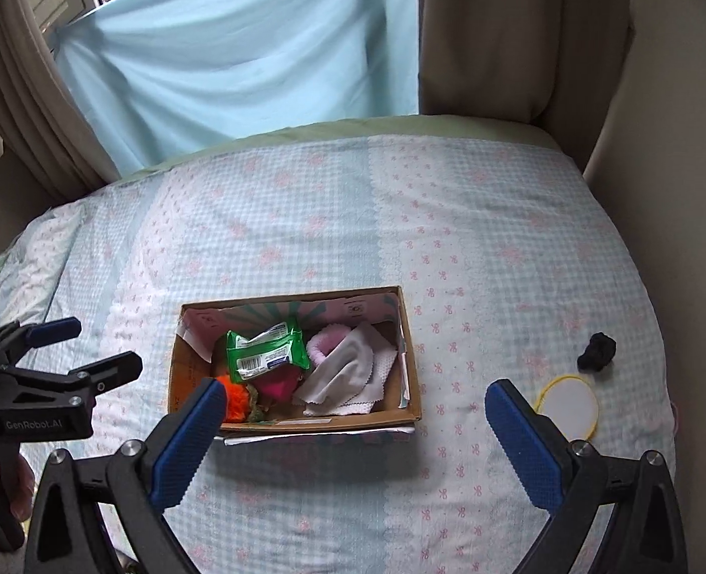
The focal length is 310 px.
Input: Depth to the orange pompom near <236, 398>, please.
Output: Depth: 365 millimeters.
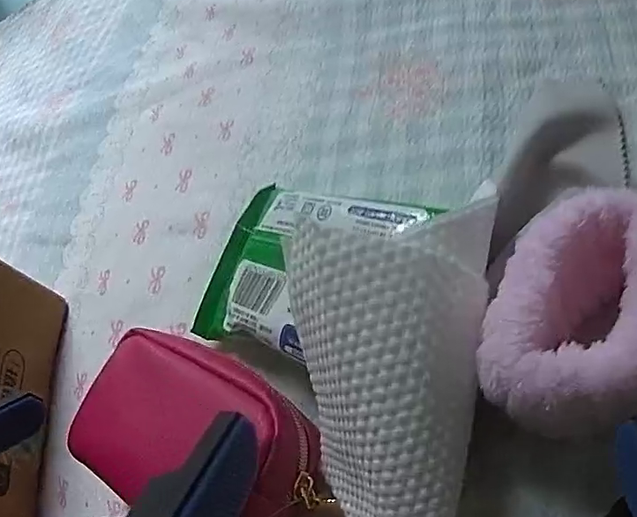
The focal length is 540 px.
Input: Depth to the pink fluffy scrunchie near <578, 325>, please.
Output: Depth: 133 millimeters.
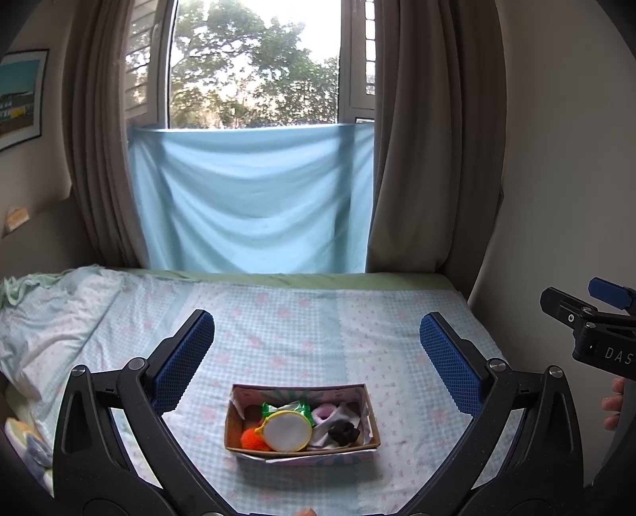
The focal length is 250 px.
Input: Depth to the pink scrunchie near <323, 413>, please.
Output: Depth: 472 millimeters.
